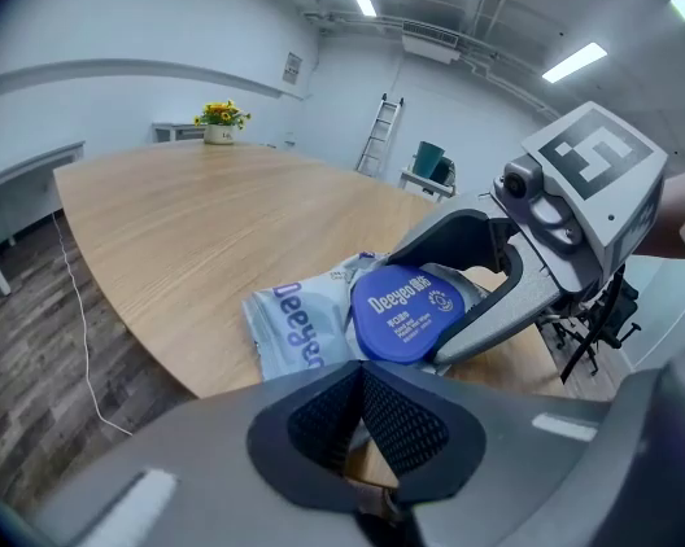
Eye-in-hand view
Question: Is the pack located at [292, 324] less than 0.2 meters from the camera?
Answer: yes

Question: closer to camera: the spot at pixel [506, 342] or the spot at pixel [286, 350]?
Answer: the spot at pixel [286, 350]

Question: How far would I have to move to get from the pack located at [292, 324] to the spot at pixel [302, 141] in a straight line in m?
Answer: ~4.728 meters

